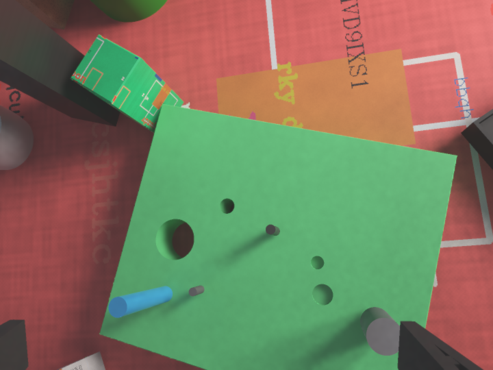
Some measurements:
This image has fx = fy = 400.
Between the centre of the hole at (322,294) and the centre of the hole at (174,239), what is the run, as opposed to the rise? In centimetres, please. 9.7 cm.
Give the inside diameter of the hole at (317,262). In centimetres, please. 0.8 cm.
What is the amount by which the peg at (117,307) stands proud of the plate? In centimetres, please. 5.8 cm.
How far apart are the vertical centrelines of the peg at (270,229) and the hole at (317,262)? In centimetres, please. 3.1 cm.
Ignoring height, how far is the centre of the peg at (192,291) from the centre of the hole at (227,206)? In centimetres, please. 5.4 cm.
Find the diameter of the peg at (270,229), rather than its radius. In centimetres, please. 0.6 cm.
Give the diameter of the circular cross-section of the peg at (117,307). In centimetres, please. 1.0 cm.
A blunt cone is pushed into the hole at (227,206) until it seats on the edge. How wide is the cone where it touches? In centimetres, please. 1.0 cm.
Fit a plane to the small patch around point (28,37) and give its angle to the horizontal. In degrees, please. 90°.
